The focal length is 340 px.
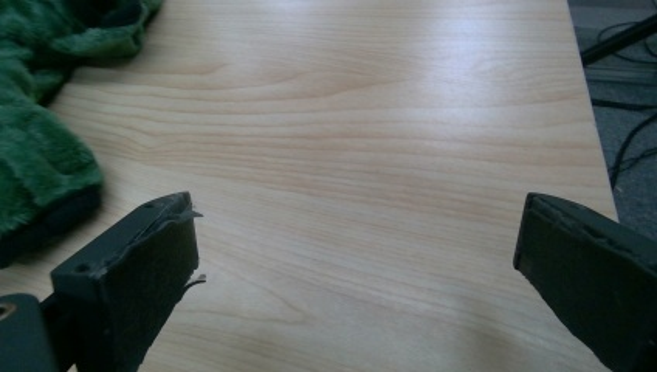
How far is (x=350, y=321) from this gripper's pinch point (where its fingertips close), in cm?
3.7

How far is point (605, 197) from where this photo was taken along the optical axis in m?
0.13

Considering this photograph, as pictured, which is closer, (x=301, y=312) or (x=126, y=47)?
(x=301, y=312)

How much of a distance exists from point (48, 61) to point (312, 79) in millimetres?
168

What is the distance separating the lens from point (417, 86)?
181mm

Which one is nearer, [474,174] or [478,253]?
[478,253]

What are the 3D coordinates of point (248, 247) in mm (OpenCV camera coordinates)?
(-31, 24, 133)

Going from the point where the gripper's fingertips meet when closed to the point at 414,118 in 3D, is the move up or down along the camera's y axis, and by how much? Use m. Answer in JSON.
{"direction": "up", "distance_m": 0.042}

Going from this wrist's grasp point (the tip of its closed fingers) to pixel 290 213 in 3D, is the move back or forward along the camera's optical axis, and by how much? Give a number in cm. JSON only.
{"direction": "forward", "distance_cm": 2.8}

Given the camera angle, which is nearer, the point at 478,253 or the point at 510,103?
the point at 478,253

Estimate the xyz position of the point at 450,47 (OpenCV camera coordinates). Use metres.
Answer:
(0.073, -0.083, 0.198)

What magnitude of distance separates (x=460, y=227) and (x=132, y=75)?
21.6cm

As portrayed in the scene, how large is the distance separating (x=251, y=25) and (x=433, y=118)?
153mm

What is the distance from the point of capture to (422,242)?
12.7cm

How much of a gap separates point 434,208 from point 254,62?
0.14 meters

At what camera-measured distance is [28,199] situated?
134 millimetres

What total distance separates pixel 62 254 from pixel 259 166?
0.09 meters

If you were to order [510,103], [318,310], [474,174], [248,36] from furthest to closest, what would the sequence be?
[248,36]
[510,103]
[474,174]
[318,310]

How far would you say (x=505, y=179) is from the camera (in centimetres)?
14.0

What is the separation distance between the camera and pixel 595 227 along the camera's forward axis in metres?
0.07

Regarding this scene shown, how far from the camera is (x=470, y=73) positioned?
0.18 m

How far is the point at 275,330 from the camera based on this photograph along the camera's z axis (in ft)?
0.37

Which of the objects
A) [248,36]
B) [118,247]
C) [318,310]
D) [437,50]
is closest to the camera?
[118,247]

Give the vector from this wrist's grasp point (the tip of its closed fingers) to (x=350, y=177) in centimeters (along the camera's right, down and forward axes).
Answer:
(0.1, -1.2, 3.6)

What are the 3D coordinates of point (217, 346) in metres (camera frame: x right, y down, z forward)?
(-0.037, 0.053, 0.112)

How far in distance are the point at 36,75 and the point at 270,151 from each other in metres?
0.16

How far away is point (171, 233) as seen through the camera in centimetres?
7.5
